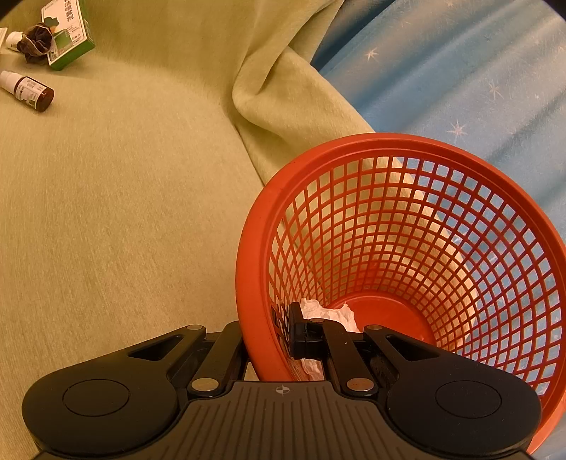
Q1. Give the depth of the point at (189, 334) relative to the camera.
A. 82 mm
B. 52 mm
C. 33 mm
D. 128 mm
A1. A

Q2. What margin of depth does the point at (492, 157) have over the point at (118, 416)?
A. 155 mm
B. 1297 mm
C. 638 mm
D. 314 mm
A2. D

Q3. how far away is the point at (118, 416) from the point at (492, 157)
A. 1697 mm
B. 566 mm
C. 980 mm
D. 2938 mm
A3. B

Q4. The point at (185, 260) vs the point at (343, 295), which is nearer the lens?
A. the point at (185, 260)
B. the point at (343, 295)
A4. A

